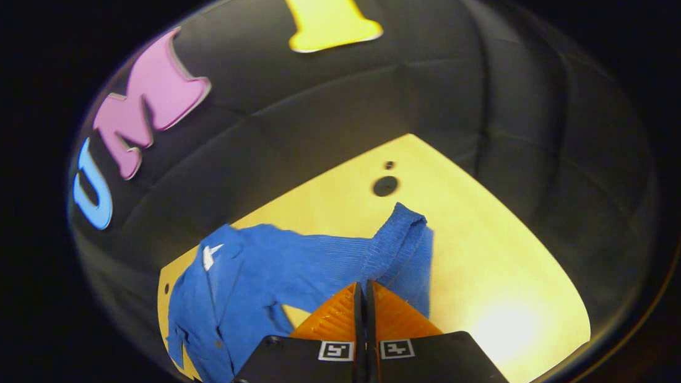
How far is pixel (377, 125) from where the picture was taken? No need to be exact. 0.43m
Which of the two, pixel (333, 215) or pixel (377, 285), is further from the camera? pixel (333, 215)
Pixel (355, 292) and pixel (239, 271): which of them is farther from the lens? pixel (239, 271)
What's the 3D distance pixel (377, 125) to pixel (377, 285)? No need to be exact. 0.40m
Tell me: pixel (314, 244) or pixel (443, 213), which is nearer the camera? pixel (443, 213)
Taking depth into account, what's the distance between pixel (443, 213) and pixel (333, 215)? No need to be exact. 0.19m
